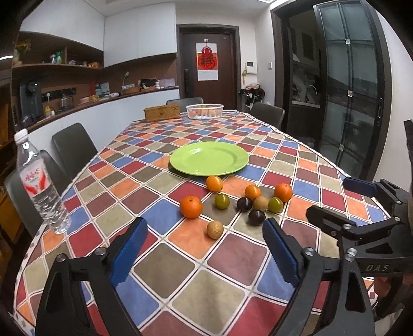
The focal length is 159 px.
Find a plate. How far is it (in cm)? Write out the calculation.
Pixel: (180, 160)
Edges: (169, 160), (249, 157)
Span in pixels = √((249 − 169)² + (160 − 157)²) = 80 px
Actual span ≈ 21.8 cm
Depth = focal length × actual span ÷ span in pixels = 159 × 21.8 ÷ 80 = 43.3 cm
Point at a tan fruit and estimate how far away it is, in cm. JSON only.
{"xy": [215, 229], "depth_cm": 22.4}
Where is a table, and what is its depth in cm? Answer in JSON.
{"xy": [320, 164], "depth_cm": 42.2}
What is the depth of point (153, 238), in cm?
23.4
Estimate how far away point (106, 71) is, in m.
1.60
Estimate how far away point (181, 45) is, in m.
1.82
